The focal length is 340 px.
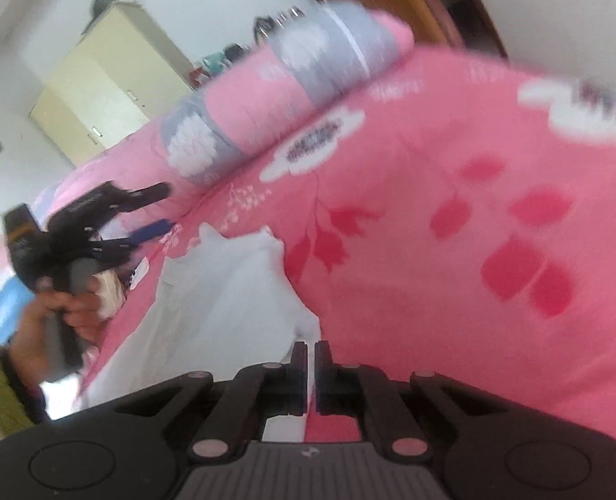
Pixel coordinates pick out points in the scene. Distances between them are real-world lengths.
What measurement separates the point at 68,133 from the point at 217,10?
4.437 ft

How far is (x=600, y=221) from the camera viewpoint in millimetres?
167

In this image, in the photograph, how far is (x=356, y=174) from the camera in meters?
0.446

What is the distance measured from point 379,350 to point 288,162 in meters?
0.491

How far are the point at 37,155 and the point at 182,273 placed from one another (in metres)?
2.117

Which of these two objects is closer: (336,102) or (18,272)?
(18,272)

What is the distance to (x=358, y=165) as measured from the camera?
460 mm

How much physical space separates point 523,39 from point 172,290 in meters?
1.837

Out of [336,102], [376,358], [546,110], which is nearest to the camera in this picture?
[376,358]

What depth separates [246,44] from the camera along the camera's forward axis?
2052mm

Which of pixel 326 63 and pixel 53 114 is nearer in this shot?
pixel 326 63

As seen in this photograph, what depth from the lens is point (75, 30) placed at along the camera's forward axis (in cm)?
181.5

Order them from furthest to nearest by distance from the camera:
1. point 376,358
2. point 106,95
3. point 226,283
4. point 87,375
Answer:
1. point 106,95
2. point 87,375
3. point 226,283
4. point 376,358

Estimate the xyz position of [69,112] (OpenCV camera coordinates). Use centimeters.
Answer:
(-166.2, -99.0, 181.1)

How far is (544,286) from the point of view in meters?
0.173

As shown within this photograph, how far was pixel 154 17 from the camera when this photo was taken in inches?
72.72

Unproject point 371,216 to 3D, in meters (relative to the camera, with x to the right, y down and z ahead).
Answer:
(0.067, -0.036, 0.359)

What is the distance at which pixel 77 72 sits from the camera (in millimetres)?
1653

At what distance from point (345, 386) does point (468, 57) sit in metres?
0.658

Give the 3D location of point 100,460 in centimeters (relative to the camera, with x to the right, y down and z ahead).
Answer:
(-3.6, 3.6, 4.2)

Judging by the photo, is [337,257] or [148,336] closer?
[337,257]

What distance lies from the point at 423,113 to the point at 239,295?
0.362 meters

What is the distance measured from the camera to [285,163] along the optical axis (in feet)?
2.137
